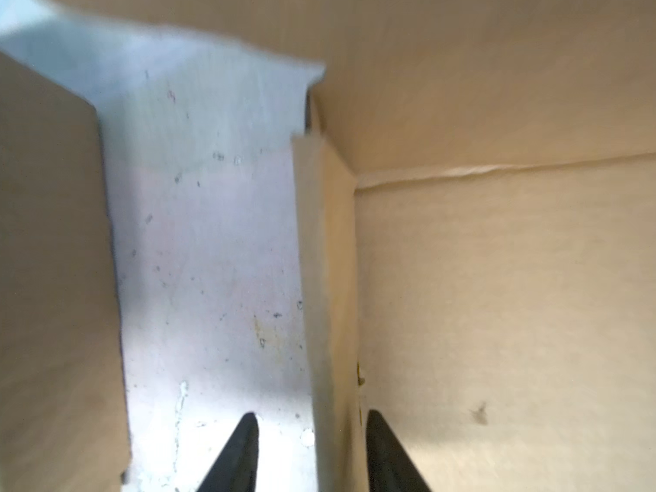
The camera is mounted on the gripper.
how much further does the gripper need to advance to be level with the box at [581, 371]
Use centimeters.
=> approx. 1.2 cm
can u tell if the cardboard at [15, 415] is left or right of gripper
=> left
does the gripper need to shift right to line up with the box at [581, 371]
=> yes
